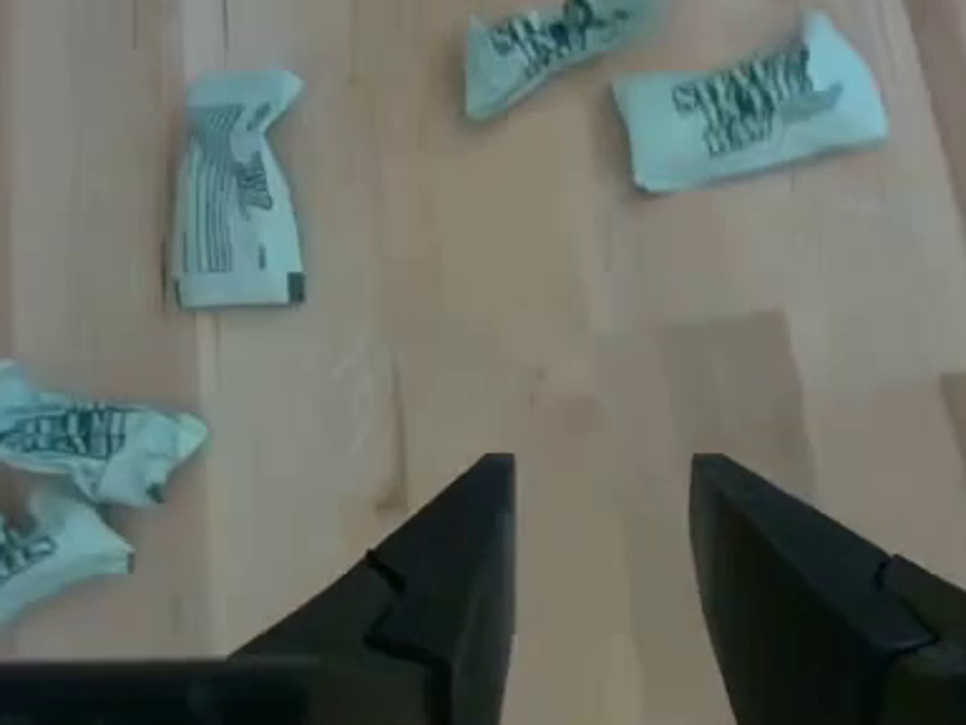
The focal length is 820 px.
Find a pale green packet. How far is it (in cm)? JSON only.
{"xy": [768, 112], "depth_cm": 18.6}
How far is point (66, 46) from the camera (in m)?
0.206
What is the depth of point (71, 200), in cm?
19.8
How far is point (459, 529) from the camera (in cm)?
8.1
